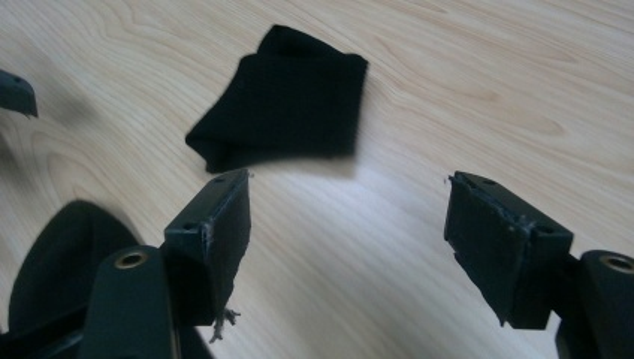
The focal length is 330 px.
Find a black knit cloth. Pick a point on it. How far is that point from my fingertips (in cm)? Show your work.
Where the fingertips would meet: at (342, 198), depth ≈ 11.2 cm
Black knit cloth: at (283, 115), depth ≈ 19.7 cm
Forward = object depth − fingertip depth = 19.7 − 11.2 = 8.5 cm
Right of the fingertips ≈ -2.9 cm
Down from the fingertips ≈ -4.5 cm
Straight-line distance = √(forward² + right² + down²) = √(8.5² + (-2.9)² + (-4.5)²) = 10.0 cm
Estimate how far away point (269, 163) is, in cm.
20.1
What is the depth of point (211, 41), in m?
0.266
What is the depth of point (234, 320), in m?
0.157
